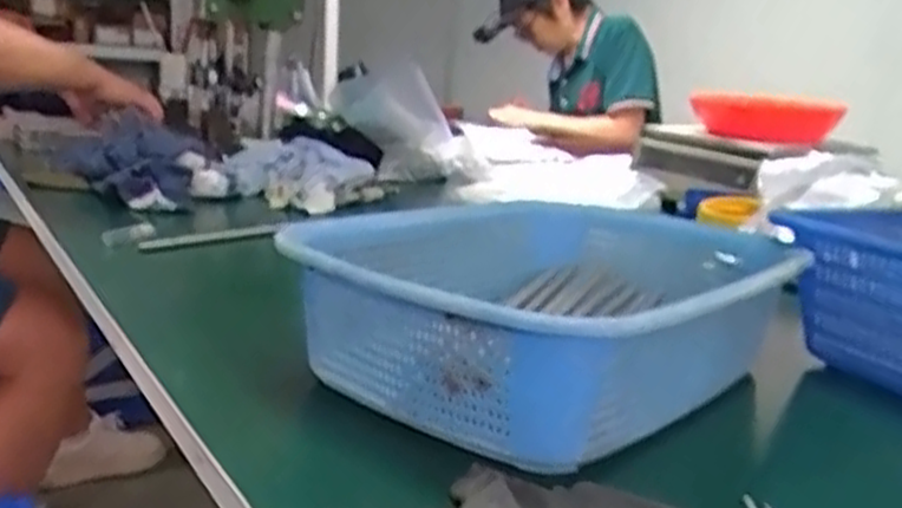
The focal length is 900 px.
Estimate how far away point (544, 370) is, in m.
0.557
